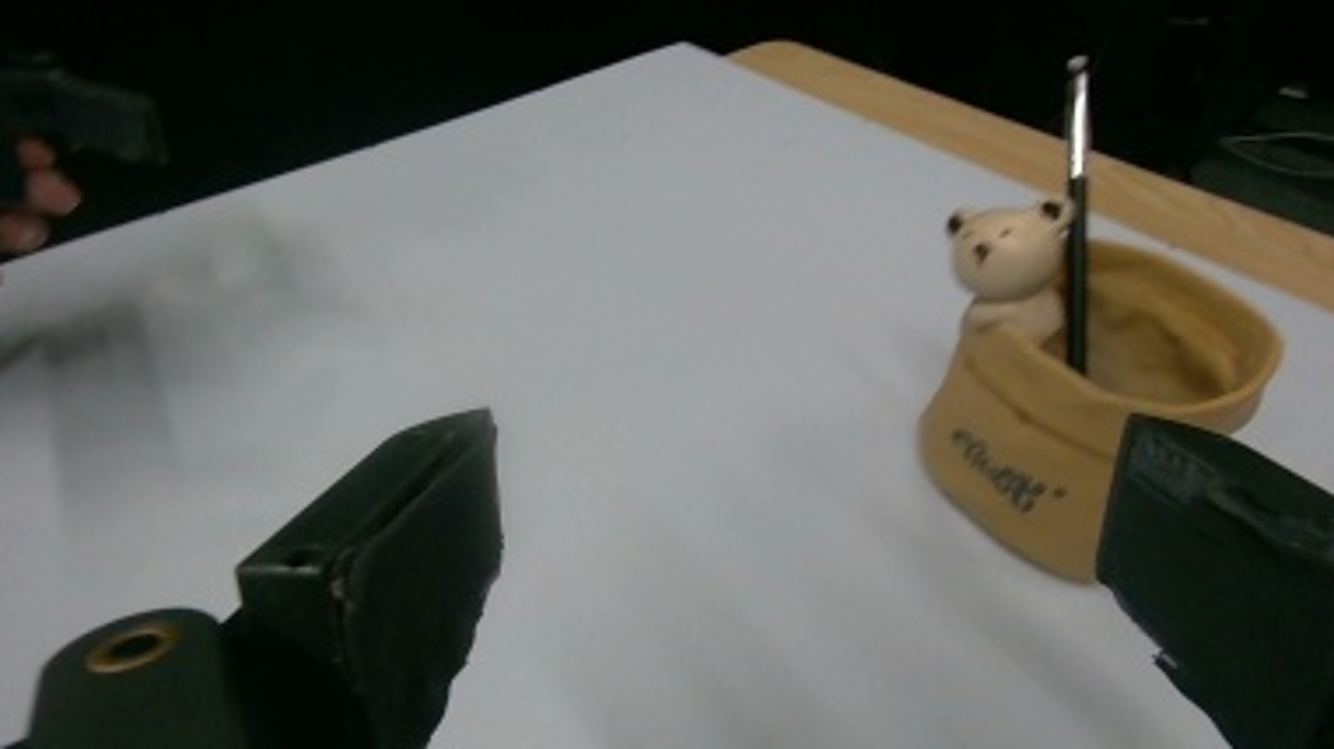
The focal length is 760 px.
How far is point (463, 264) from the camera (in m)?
0.39
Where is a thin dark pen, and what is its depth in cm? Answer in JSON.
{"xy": [1076, 110], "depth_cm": 23.0}
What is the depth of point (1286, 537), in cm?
6.5
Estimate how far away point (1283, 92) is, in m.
1.86
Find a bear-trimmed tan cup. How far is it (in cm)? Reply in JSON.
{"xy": [1020, 418], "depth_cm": 20.9}
